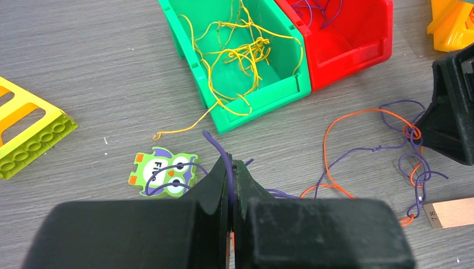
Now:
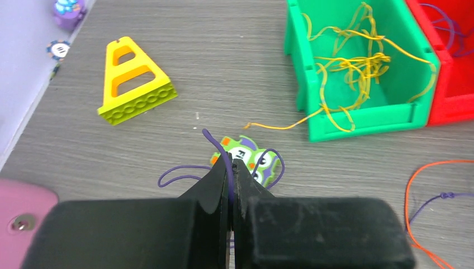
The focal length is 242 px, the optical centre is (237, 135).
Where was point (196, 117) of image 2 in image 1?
[105, 142]
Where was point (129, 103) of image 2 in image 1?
[19, 149]
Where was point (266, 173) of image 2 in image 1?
[187, 176]
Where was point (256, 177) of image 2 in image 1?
[178, 182]
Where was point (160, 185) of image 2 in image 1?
hidden
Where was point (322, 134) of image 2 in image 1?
[228, 123]
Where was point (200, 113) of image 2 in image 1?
[108, 137]
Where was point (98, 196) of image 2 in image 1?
[5, 265]
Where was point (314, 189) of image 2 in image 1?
hidden
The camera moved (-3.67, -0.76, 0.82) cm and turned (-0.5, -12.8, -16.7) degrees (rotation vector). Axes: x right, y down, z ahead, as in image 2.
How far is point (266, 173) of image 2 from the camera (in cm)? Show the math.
In image 1: (187, 176)
Lens distortion: small
Corrected for the turn = (187, 176) rotated by (0.5, 12.8, 16.7) degrees = (232, 165)
Disparity in x = 232 - 266 = -34 px
Pixels from centre = 232 - 237 = -5 px
Depth = (focal length * move right - pixels from centre * move ahead) / disparity = (242 * (-3.67) - (-5) * 0.82) / (-34) = (-888.14 - (-4.1)) / (-34) = -884.04 / (-34) = 26.0 cm
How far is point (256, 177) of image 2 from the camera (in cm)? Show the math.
In image 1: (178, 182)
Lens distortion: small
Corrected for the turn = (178, 182) rotated by (0.5, 12.8, 16.7) degrees = (222, 168)
Disparity in x = 222 - 256 = -34 px
Pixels from centre = 222 - 237 = -15 px
Depth = (focal length * move right - pixels from centre * move ahead) / disparity = (242 * (-3.67) - (-15) * 0.82) / (-34) = (-888.14 - (-12.3)) / (-34) = -875.84 / (-34) = 25.8 cm
